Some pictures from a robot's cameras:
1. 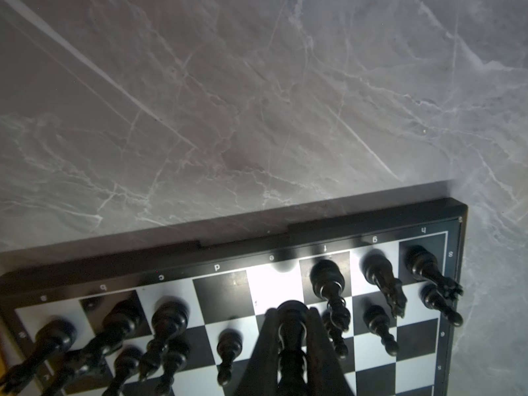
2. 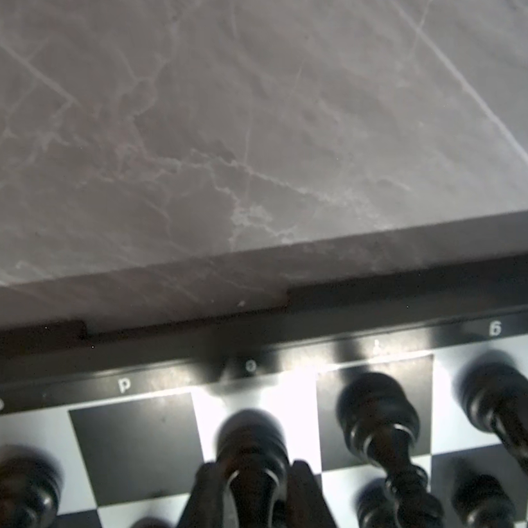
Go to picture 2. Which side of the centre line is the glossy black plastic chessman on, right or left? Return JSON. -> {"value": "right"}
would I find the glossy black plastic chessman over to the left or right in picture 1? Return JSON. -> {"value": "left"}
